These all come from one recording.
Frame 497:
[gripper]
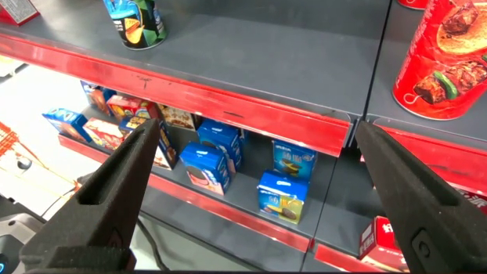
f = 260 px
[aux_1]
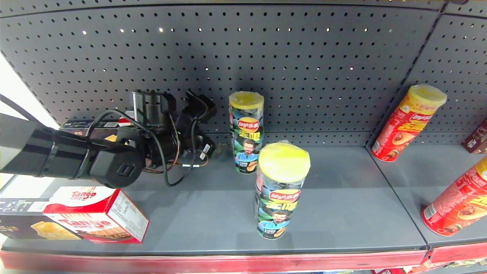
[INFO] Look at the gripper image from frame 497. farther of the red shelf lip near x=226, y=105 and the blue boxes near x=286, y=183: The blue boxes.
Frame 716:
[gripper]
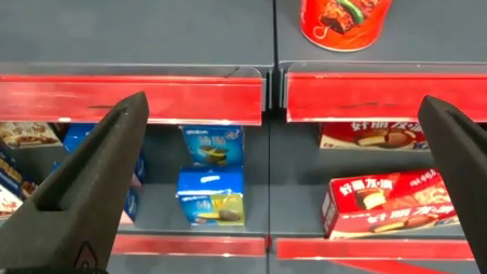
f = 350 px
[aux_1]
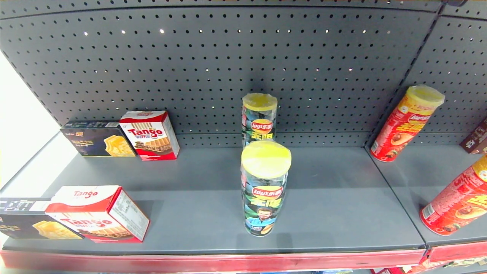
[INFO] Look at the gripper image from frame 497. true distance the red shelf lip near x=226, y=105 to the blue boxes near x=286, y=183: 29cm.
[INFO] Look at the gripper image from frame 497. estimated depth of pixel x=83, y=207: 7cm.
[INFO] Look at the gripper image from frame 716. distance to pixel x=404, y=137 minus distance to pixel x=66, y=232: 59cm.
